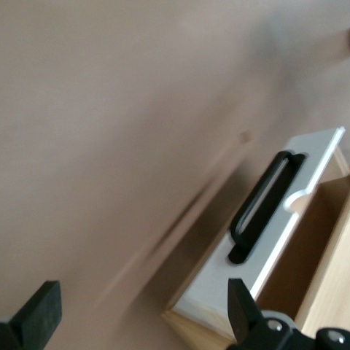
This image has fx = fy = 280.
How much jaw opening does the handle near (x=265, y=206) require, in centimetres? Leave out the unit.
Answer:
3.7
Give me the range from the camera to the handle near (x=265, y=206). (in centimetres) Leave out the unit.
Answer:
36.0
